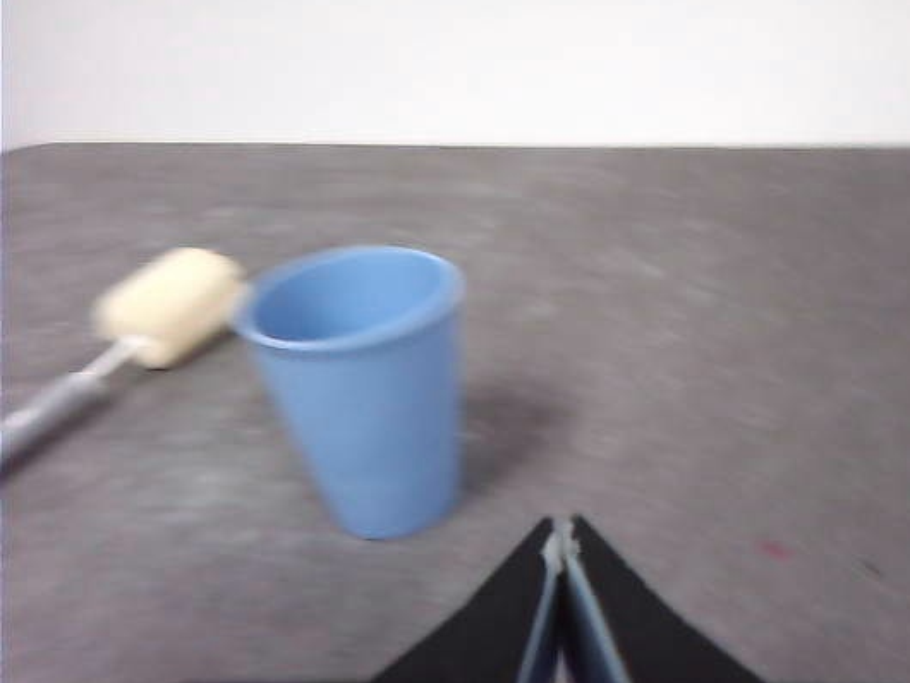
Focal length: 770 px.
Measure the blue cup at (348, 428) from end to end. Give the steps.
Physical size ≈ 12.0 cm
Edge pixels: (348, 247), (348, 529)
Apparent size = 529 - 247 = 282 px
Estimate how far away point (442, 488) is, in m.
0.33
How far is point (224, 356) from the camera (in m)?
0.48
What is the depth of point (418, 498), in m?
0.33
